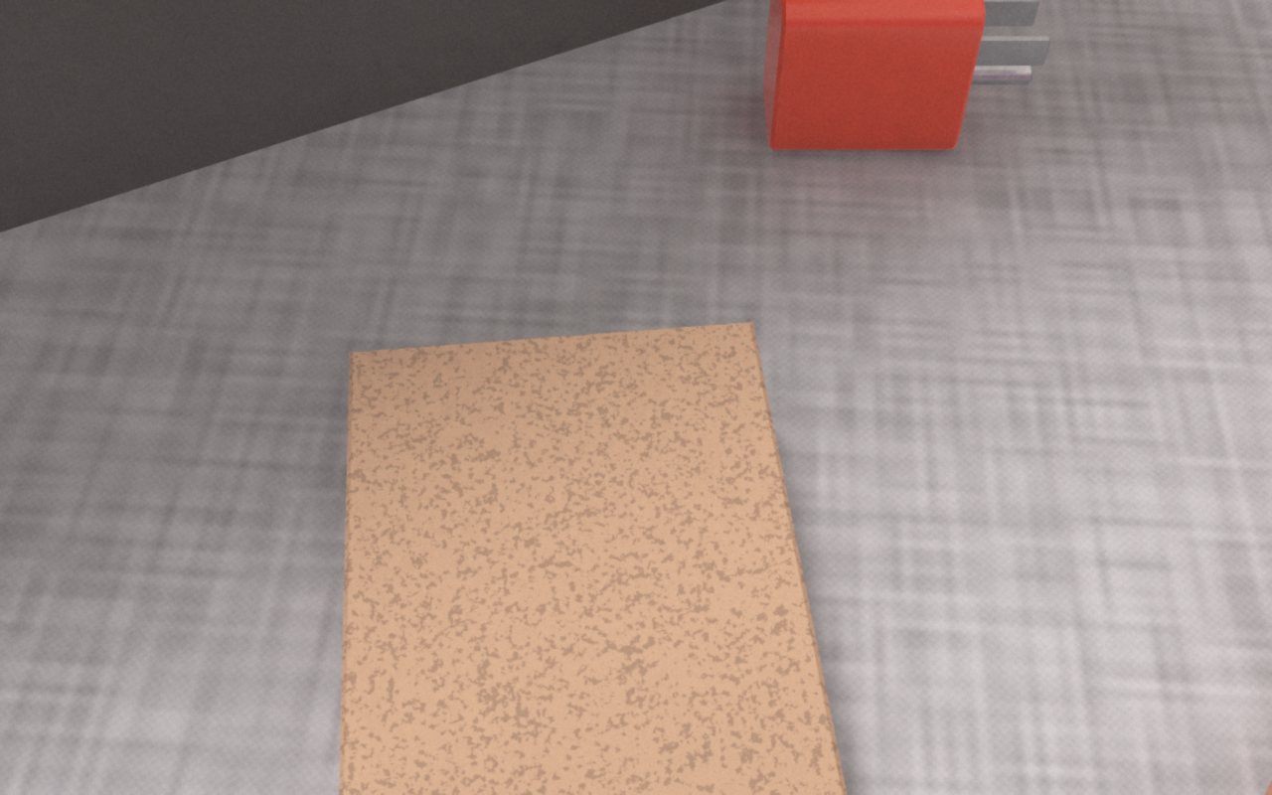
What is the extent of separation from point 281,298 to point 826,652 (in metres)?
0.127

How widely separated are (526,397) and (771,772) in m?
0.075

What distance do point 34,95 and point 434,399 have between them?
4.25 inches

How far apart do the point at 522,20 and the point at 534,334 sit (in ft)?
0.267

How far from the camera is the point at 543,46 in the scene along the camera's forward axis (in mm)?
334

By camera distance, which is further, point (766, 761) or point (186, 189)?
point (186, 189)

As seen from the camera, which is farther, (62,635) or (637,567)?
(62,635)

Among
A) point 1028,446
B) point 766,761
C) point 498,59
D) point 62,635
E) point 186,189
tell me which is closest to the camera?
point 766,761

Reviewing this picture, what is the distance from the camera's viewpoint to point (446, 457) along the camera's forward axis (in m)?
0.237

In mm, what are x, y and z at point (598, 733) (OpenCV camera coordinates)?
(-5, 47, 207)

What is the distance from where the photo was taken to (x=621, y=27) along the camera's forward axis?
34.1 cm

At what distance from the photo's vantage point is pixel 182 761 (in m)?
0.231

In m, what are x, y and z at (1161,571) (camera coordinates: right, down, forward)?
(0.090, 0.030, 0.253)

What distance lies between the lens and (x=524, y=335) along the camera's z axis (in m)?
0.285

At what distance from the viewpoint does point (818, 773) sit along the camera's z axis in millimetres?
204

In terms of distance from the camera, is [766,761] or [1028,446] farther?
[1028,446]

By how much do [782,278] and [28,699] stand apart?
15.6 centimetres

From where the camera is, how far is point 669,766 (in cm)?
20.4

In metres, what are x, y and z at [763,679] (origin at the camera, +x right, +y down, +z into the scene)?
(0.018, 0.040, 0.212)

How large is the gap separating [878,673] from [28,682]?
13.8 cm

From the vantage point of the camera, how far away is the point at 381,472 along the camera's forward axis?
9.24 inches

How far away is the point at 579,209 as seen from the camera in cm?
30.7

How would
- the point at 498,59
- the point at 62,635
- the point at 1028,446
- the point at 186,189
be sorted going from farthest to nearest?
the point at 498,59 > the point at 186,189 > the point at 1028,446 > the point at 62,635
